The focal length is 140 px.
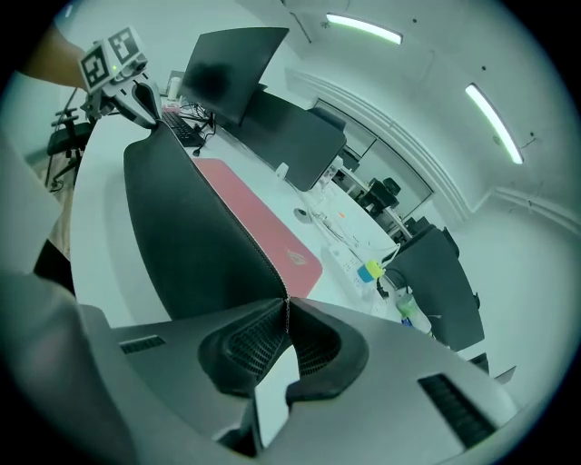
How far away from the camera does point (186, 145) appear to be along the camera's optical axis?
33.2cm

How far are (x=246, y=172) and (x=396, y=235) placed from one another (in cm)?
329.6

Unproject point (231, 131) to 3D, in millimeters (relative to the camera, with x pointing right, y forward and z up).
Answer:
(-279, 557, 477)

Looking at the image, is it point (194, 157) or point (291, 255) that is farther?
point (194, 157)

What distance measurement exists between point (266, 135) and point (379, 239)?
75.9 centimetres

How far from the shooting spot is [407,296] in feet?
1.149

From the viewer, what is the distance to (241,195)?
320 millimetres

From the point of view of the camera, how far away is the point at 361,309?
10.21 inches

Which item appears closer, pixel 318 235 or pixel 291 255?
pixel 291 255

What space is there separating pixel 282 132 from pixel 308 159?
14.5 centimetres

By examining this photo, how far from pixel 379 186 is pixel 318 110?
6.027ft

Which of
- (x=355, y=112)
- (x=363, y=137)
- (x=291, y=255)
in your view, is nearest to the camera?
(x=291, y=255)

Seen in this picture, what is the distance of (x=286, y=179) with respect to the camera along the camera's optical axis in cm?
51.0

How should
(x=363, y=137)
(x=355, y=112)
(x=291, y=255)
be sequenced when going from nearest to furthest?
(x=291, y=255) < (x=355, y=112) < (x=363, y=137)

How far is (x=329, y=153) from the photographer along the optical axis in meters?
0.392

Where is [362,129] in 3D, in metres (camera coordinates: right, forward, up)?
(1.733, 2.558, 2.331)

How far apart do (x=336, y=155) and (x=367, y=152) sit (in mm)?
3269

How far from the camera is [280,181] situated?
0.496m

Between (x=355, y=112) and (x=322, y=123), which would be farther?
(x=355, y=112)

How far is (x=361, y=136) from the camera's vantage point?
263.5cm

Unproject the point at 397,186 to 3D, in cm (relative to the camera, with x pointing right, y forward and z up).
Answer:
(184.2, 191.6, 72.2)

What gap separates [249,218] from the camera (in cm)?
28.6

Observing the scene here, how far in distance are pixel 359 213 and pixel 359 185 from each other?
196.8cm
